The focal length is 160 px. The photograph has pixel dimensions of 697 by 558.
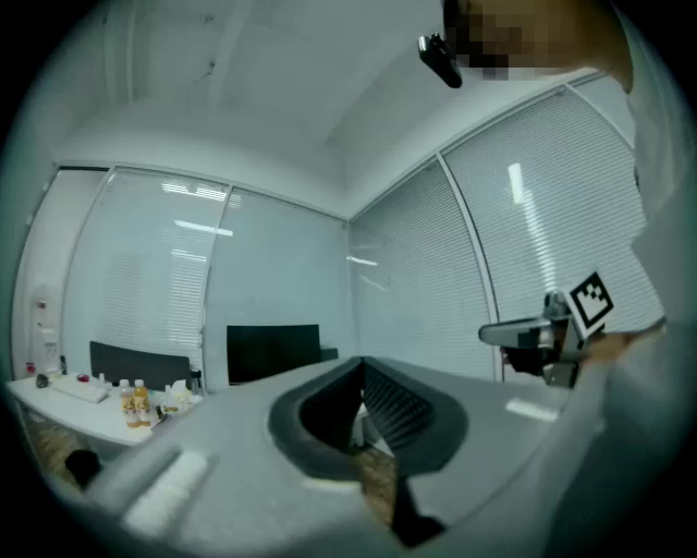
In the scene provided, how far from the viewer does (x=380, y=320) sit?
1.257m

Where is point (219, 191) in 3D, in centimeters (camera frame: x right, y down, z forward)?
(-106.2, -69.7, 101.4)

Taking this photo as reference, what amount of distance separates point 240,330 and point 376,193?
5.047ft

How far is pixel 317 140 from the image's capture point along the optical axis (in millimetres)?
1803

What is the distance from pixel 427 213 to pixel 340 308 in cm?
105.0

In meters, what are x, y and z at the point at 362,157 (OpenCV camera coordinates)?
(0.116, -1.424, 1.681)

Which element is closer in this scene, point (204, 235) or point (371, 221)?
point (204, 235)

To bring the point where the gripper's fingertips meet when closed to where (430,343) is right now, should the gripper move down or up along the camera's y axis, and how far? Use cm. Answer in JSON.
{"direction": "down", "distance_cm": 34.9}

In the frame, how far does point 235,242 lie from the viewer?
41.28 inches

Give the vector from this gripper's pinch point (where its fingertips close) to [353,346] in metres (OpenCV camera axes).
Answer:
(0.003, 0.570, 1.331)

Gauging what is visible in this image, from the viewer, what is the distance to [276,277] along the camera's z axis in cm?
118.5

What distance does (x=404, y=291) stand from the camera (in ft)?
3.657

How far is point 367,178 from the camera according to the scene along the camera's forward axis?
1559mm

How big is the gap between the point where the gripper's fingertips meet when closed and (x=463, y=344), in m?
0.929

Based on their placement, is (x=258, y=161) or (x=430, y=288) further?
(x=258, y=161)

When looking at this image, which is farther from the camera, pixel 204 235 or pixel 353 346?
pixel 353 346

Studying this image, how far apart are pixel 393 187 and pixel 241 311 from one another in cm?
151.9

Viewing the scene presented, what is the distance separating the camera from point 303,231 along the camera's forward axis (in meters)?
1.419

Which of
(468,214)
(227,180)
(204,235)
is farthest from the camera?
(227,180)

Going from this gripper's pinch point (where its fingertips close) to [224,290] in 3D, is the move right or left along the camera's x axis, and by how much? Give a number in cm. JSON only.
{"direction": "left", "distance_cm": 86.2}

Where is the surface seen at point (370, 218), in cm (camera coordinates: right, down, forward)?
(17.5, -56.3, 149.0)

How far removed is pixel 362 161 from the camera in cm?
166.8

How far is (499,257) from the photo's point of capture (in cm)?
67.1

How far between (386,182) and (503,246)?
1.092 metres

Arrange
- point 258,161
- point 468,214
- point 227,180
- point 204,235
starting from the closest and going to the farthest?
point 468,214 → point 204,235 → point 227,180 → point 258,161

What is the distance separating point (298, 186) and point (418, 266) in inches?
53.51

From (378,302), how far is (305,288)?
60.2cm
